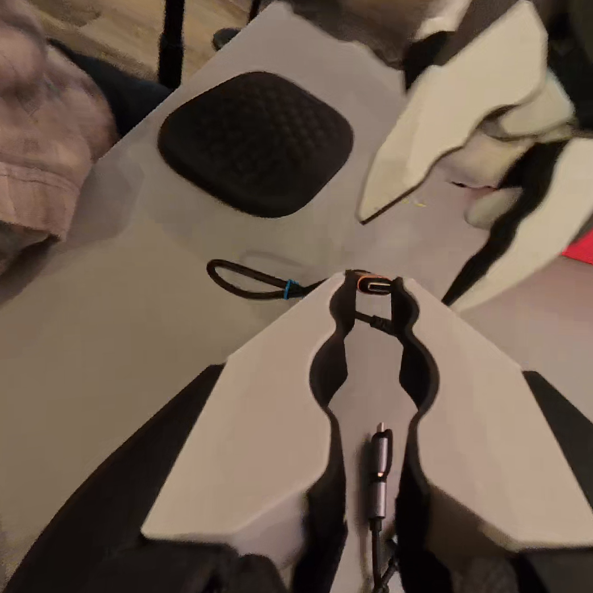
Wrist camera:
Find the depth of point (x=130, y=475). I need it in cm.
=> 7.5 centimeters
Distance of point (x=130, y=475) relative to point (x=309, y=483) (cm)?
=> 2.8 centimeters
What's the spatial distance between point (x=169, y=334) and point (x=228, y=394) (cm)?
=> 21.4 centimeters
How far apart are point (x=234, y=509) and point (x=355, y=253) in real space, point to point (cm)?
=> 32.6 centimeters
